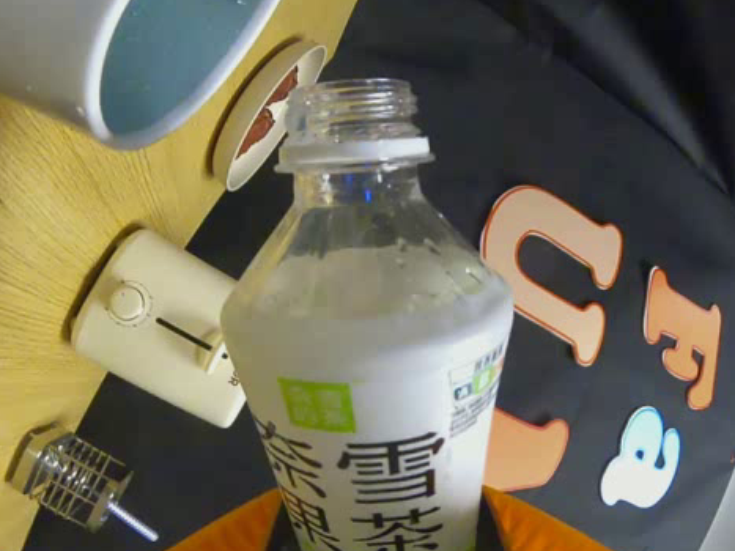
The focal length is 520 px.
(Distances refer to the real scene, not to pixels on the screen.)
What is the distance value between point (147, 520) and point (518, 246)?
73.3 cm

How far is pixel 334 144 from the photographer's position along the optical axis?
0.288ft

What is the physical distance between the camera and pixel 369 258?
8.9 centimetres

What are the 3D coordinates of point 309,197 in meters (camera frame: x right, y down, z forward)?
(-0.011, -0.017, 0.095)

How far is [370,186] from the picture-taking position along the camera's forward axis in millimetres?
92

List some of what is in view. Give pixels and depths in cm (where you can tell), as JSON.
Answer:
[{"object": "dial", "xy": [129, 304], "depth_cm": 34.8}, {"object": "bottle", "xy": [373, 384], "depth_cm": 8.3}, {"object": "round coaster", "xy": [266, 112]}, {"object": "metal pin", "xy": [77, 479]}]

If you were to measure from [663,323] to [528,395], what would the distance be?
424mm

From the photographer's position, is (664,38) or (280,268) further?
(664,38)

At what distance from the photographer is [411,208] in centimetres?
9.6

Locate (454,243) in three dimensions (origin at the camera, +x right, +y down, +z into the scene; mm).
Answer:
(16, -7, 96)

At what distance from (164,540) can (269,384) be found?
615 mm

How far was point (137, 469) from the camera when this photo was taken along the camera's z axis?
54.8cm

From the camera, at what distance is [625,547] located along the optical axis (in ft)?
2.572

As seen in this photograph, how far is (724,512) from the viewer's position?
1.177 m

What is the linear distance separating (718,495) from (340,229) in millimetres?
1392

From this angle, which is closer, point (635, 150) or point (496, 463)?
point (496, 463)

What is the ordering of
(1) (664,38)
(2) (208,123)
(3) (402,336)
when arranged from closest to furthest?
(3) (402,336)
(2) (208,123)
(1) (664,38)

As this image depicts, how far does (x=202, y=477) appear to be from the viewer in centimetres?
56.9
